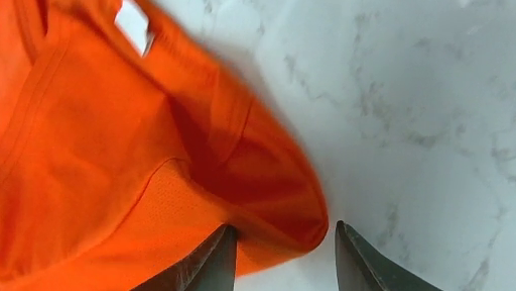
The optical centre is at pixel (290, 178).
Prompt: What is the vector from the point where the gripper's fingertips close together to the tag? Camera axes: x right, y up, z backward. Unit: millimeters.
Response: -72, 94, -34

